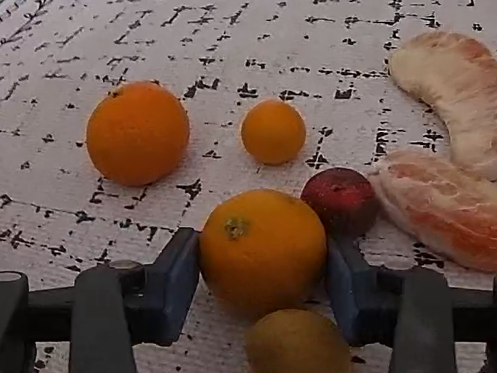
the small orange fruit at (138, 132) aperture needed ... 43 mm.
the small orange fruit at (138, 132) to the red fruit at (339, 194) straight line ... 80 mm.
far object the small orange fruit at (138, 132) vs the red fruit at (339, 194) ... The small orange fruit.
